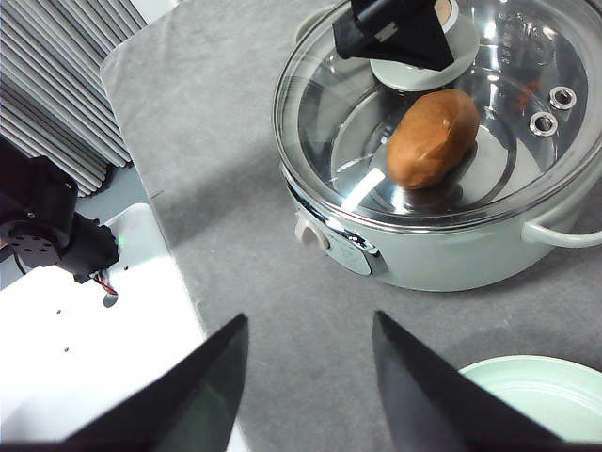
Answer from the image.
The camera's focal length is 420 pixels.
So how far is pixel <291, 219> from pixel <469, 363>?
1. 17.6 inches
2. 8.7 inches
2. 8.7 inches

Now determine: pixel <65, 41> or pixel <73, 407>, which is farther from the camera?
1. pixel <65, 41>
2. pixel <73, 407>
1. pixel <65, 41>

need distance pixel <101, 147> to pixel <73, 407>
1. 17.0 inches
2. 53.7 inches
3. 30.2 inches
2. 53.7 inches

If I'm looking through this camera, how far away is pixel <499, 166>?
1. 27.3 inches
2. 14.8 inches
2. 14.8 inches

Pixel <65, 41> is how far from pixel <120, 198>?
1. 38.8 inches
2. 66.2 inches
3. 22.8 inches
3. 22.8 inches

